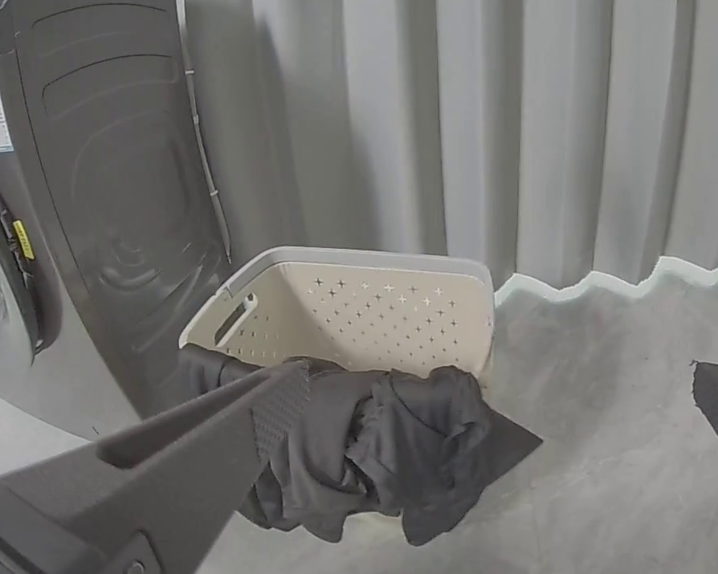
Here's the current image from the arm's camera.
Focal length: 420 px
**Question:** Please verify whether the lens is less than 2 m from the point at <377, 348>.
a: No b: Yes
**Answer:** b: Yes

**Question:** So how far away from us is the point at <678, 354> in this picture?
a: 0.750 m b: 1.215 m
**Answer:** a: 0.750 m

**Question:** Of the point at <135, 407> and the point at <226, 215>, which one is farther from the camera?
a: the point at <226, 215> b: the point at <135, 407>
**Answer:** a: the point at <226, 215>

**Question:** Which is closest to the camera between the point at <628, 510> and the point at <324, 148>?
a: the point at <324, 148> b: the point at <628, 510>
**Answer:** b: the point at <628, 510>

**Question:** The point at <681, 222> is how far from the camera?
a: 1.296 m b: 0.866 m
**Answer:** b: 0.866 m

